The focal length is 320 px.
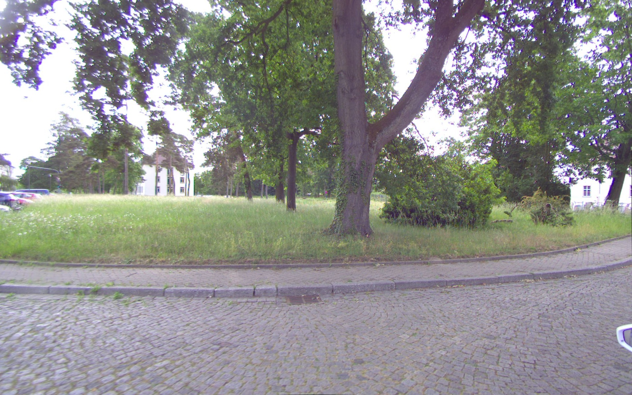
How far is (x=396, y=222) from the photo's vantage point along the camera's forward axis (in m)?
15.9

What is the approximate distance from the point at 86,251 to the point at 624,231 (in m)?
20.4

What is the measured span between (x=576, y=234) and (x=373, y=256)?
9.40 m

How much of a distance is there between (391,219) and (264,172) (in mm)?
23807

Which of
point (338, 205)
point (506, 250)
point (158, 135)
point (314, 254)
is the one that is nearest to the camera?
point (314, 254)

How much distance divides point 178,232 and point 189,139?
1122 centimetres

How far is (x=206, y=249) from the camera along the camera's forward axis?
7669 mm

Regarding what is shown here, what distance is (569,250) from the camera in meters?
9.86

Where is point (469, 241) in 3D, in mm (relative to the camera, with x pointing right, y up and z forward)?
(4945, -1313, 10583)

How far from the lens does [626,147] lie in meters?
23.2

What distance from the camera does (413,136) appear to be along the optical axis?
466 inches

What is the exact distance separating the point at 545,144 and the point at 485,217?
708 inches

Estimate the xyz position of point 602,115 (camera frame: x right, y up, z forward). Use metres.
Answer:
(19.76, 5.61, 22.50)

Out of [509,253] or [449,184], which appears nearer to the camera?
[509,253]

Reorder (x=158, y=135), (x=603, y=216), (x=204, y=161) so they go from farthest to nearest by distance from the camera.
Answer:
(x=204, y=161) → (x=603, y=216) → (x=158, y=135)

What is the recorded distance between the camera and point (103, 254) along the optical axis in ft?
23.7

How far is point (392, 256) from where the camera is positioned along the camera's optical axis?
24.9 feet

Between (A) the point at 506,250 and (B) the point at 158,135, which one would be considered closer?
(B) the point at 158,135

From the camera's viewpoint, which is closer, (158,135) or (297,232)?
(158,135)

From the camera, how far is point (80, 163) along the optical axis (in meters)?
64.3

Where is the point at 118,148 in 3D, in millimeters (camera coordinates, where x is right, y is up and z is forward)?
(-4364, 1077, 7056)

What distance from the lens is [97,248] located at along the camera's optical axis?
25.0 feet

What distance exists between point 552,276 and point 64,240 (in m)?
11.1
